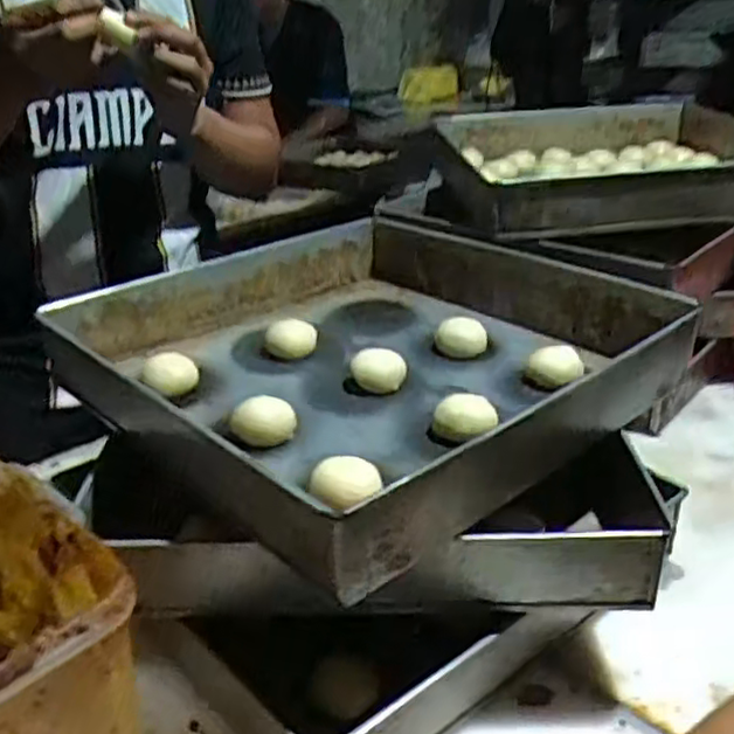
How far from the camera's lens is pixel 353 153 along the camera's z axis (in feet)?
8.629

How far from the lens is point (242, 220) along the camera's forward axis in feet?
7.001

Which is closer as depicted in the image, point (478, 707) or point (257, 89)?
point (478, 707)

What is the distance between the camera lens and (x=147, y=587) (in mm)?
544

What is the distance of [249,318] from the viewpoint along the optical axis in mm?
860

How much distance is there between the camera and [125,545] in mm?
519

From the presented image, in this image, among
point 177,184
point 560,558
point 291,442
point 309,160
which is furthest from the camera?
point 309,160

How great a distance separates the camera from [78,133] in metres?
1.005

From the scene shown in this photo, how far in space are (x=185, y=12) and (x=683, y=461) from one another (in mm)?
819

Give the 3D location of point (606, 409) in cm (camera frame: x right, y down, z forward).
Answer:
(19.0, 3.4, 63.4)

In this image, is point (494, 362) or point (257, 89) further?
point (257, 89)

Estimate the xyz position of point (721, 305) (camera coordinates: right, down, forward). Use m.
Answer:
(0.442, -0.077, 0.996)

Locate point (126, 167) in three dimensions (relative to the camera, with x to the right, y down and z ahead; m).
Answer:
(-0.310, -0.257, 1.031)

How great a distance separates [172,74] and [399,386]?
1.344 feet

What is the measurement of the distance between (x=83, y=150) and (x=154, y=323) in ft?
1.166

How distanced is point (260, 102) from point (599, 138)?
0.564 m

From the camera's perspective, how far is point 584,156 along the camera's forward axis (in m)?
1.252

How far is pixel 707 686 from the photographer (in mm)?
594

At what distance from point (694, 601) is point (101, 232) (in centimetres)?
82.3

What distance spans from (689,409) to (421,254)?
397 mm

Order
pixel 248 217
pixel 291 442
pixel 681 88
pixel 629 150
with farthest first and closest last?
pixel 248 217 > pixel 681 88 > pixel 629 150 > pixel 291 442

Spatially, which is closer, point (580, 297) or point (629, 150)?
point (580, 297)

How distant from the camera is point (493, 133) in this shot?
1328mm
